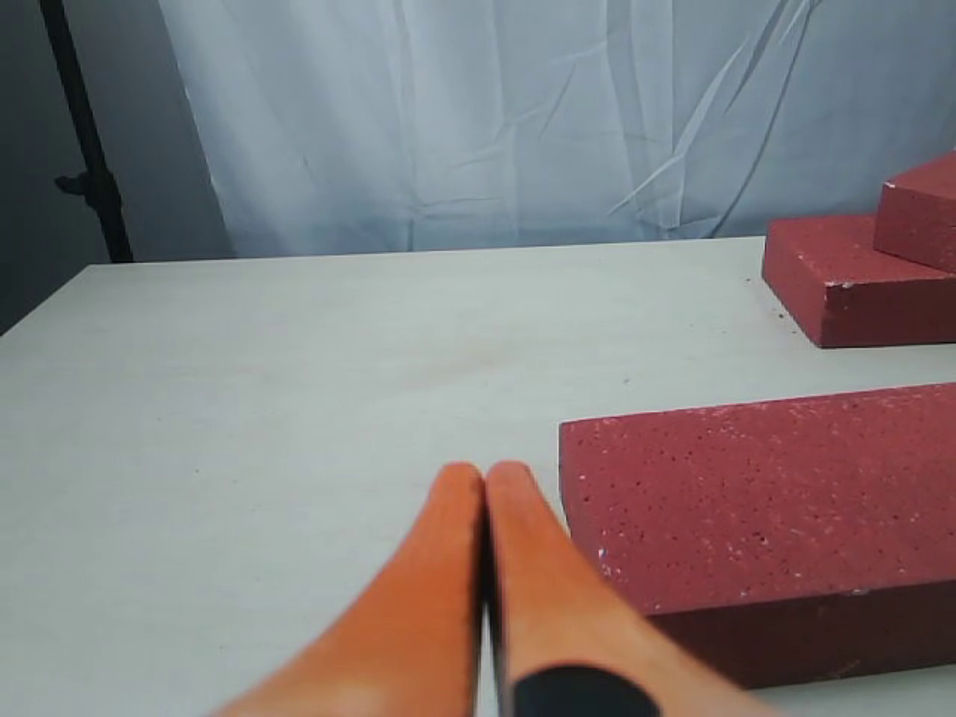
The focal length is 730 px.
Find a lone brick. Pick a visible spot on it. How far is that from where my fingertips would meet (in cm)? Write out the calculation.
Where the fingertips would meet: pixel (486, 521), depth ≈ 12.0 cm
Lone brick: pixel (778, 507), depth ≈ 30.6 cm
Forward = object depth − fingertip depth = 30.6 − 12.0 = 18.6 cm
Right of the fingertips ≈ 12.4 cm
Down from the fingertips ≈ 4.3 cm
Straight-line distance = √(forward² + right² + down²) = √(18.6² + 12.4² + 4.3²) = 22.8 cm
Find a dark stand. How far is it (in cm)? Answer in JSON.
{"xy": [102, 187], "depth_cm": 73.5}
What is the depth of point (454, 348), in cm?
55.0
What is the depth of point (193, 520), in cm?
40.2
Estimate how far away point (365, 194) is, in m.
0.738
